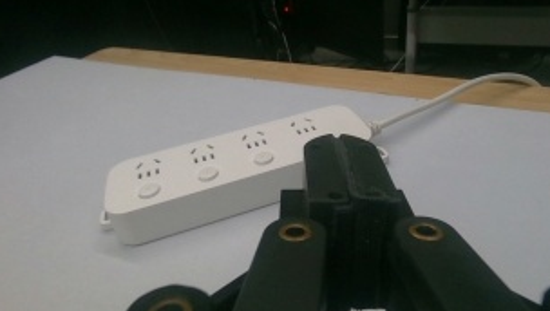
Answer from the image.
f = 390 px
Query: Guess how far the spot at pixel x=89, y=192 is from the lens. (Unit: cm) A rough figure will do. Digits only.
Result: 35
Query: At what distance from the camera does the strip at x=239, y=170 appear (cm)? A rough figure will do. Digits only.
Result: 29
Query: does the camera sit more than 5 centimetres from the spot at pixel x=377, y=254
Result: Yes
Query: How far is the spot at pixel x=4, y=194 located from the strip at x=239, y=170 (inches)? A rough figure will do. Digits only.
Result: 9
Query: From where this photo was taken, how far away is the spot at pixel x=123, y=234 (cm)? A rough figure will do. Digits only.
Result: 28
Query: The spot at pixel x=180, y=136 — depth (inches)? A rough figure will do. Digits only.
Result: 16
